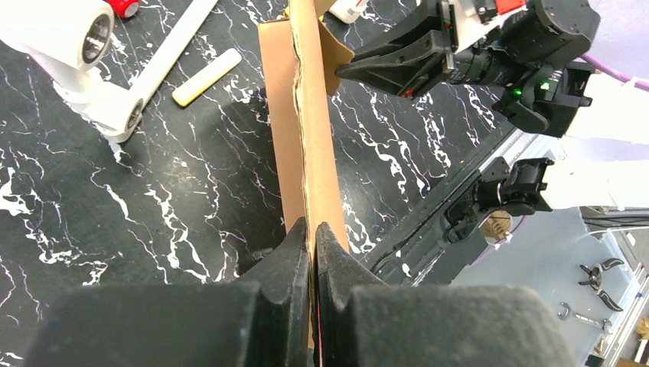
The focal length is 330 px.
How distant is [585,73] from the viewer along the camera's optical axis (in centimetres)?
36.0

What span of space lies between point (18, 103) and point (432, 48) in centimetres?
47.8

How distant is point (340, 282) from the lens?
0.078 metres

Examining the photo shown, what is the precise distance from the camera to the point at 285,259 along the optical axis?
9.5 cm

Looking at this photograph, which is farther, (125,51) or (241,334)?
(125,51)

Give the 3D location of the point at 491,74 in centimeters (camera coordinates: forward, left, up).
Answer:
(37.3, -19.7, 12.8)

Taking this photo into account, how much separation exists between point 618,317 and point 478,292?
3.547ft

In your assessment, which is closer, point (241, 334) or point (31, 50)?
point (241, 334)

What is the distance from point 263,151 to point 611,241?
891mm

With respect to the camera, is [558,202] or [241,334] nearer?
[241,334]

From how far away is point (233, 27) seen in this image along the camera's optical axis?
507 millimetres

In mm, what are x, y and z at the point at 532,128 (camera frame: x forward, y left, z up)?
(387, -252, 68)

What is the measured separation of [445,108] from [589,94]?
0.311 m

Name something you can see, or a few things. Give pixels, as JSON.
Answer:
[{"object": "thin cardboard wall", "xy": [314, 153]}]

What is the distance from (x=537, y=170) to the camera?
526 mm

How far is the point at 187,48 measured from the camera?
1.566 feet

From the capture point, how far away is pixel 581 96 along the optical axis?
0.353 meters

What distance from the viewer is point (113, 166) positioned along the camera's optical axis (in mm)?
426
